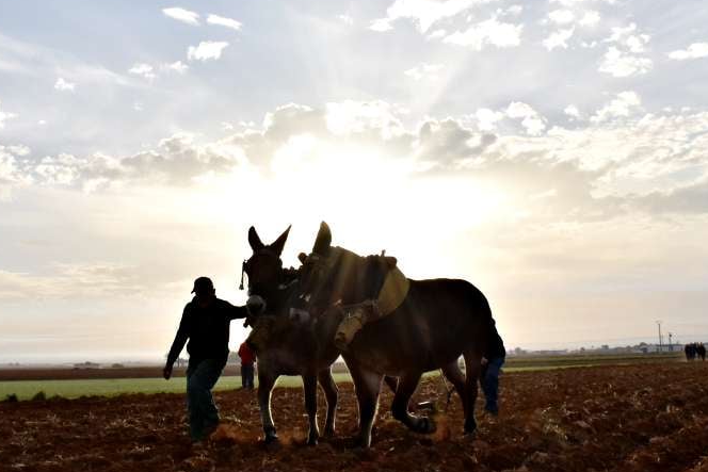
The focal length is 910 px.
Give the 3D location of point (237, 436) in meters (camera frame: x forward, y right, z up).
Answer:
(13.79, -1.78, -3.04)

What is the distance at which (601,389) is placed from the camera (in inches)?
1107

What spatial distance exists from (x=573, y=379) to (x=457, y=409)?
19688mm

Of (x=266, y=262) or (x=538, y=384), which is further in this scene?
(x=538, y=384)

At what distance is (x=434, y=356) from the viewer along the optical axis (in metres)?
13.2

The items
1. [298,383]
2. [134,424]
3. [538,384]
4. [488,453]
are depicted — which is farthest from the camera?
[298,383]

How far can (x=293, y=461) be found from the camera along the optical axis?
429 inches

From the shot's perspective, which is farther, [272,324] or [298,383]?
[298,383]

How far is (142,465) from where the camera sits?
10855mm

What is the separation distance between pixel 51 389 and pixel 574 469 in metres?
34.9

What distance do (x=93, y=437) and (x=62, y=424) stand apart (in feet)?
10.0

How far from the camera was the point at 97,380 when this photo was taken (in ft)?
194

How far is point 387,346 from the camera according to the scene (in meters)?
12.6

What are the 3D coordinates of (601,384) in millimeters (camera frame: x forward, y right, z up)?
(32094, 8410, -5066)

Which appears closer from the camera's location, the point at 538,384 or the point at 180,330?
the point at 180,330

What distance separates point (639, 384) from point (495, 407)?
16702 millimetres

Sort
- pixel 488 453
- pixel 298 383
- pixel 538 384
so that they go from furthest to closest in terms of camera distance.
1. pixel 298 383
2. pixel 538 384
3. pixel 488 453

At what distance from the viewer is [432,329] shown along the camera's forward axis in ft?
43.2

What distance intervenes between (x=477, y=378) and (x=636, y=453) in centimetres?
272

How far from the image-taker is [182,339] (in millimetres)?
12697

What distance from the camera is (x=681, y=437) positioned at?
47.1 ft

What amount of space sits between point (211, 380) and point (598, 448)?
5.38 meters

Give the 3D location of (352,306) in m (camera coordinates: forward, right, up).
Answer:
(12.32, -0.03, -0.95)
